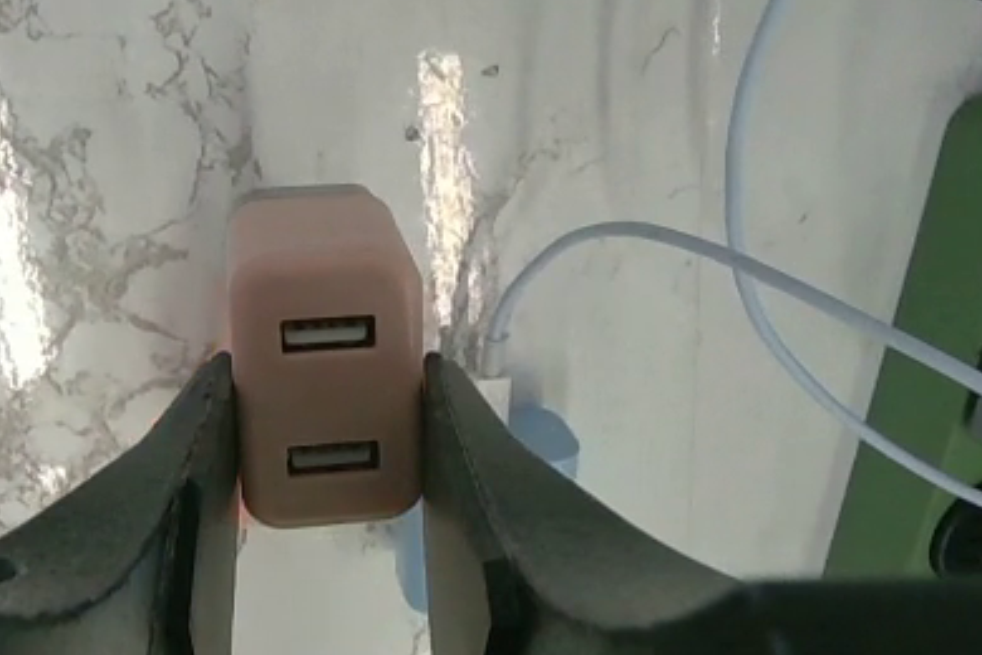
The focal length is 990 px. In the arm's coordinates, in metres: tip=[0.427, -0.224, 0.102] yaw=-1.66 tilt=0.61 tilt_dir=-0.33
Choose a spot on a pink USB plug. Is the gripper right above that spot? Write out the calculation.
Pink USB plug: pixel (323, 283)
Spot straight below the gripper: (335, 384)
Offset right in the picture ≈ -0.004 m
Offset up in the picture ≈ 0.021 m
Picture right, in the arm's axes = (cos(yaw), sin(yaw)) = (cos(-1.66), sin(-1.66)) = (-0.089, -0.996)
Picture up, in the arm's axes = (-sin(yaw), cos(yaw)) = (0.996, -0.089)
Move = offset right · picture right + offset up · picture up = -0.004 · (-0.089, -0.996) + 0.021 · (0.996, -0.089) = (0.021, 0.002) m
New position = tip + move = (0.427, -0.224) + (0.021, 0.002) = (0.448, -0.222) m
Length of the move = √(0.021² + 0.002²) = 0.021 m
Lined up (within 0.02 m)? 0.021 ≥ 0.02, so no
